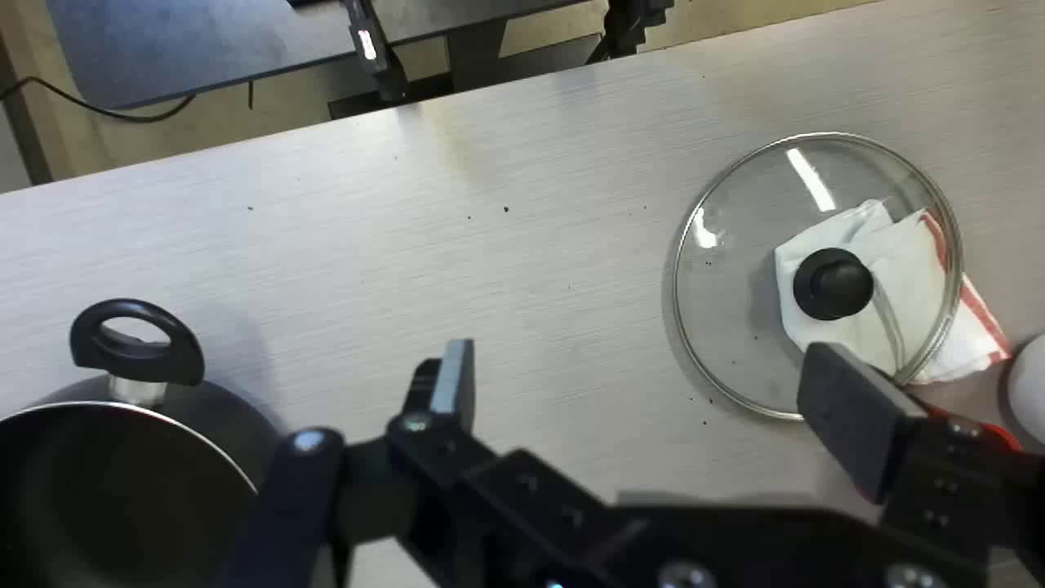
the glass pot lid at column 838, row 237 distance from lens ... 52.8 cm
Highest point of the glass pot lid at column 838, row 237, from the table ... 4.6 cm
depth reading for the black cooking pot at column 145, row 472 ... 49.1 cm
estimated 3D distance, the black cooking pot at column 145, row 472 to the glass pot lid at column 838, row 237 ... 62.0 cm
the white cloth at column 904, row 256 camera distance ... 52.6 cm
